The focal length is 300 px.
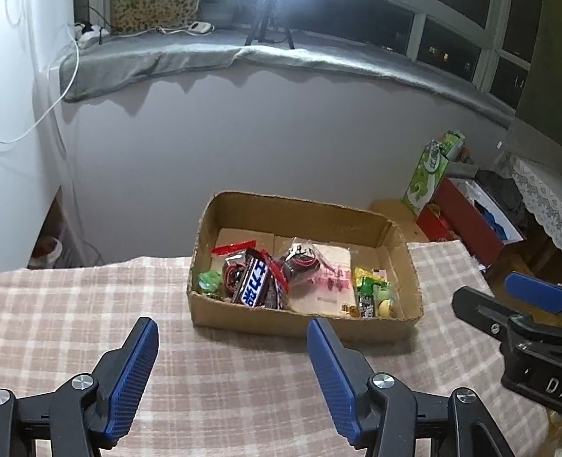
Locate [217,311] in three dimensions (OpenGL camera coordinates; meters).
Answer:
(-0.059, -0.079, -0.273)

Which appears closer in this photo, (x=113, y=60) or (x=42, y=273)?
(x=42, y=273)

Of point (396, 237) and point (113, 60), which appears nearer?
point (396, 237)

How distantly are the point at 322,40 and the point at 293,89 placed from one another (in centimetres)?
62.2

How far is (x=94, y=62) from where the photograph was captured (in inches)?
18.83

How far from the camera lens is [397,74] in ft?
2.390

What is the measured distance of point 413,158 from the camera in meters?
0.923

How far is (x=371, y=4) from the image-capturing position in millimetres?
1188

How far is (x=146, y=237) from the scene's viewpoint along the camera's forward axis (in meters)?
0.840

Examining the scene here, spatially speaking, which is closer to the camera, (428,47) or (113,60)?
(113,60)

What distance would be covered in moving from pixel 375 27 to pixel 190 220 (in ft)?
4.544

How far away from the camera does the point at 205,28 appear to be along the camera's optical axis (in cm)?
81.5

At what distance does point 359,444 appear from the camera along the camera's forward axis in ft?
0.204

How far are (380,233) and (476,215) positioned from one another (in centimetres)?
53.3

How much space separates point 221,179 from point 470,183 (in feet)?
2.694

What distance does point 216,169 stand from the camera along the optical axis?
0.762 meters

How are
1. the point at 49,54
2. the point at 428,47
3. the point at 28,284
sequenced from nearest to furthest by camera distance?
the point at 28,284 → the point at 49,54 → the point at 428,47

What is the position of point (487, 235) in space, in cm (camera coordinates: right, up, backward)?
(59.3, -1.0, -70.7)

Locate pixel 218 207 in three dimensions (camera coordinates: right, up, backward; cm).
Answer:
(-8.2, 2.8, -39.0)

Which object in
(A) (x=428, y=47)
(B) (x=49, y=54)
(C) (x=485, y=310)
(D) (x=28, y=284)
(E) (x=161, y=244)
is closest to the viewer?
(C) (x=485, y=310)

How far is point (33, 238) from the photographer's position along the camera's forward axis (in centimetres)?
47.4

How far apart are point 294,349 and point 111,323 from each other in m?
0.206

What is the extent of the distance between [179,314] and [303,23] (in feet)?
4.662
